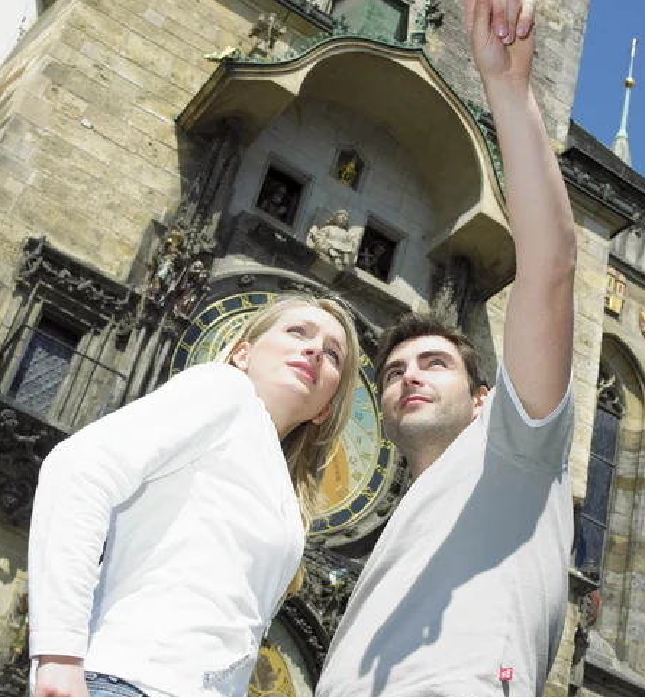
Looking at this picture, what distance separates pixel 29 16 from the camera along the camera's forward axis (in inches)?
441

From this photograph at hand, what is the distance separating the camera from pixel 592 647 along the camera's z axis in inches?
490

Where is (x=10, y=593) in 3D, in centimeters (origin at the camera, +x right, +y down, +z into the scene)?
(-217, 170, 719)

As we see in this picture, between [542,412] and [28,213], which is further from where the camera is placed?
[28,213]

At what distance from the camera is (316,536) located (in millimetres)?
8755

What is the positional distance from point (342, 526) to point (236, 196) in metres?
3.26

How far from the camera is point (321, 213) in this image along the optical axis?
10240 millimetres

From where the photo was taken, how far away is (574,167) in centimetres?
1295

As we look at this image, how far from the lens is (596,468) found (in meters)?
14.1

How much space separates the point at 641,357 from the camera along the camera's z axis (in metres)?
15.0

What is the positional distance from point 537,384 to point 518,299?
0.60ft

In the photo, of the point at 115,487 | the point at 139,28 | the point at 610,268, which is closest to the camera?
the point at 115,487

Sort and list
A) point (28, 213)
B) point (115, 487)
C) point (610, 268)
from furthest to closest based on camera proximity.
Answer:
point (610, 268) > point (28, 213) > point (115, 487)

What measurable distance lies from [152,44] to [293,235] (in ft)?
7.60

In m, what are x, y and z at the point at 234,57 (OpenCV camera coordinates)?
(-0.80, -2.62, 9.25)

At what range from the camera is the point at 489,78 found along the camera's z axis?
225cm

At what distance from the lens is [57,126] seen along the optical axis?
29.4ft

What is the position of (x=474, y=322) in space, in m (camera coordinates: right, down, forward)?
(1.58, -0.27, 10.70)

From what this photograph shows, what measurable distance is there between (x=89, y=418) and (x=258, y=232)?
8.53 feet

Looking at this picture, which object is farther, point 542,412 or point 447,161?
point 447,161

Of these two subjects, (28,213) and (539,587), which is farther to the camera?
(28,213)

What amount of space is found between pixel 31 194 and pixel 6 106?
1.17 metres

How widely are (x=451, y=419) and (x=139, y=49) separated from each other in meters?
8.12
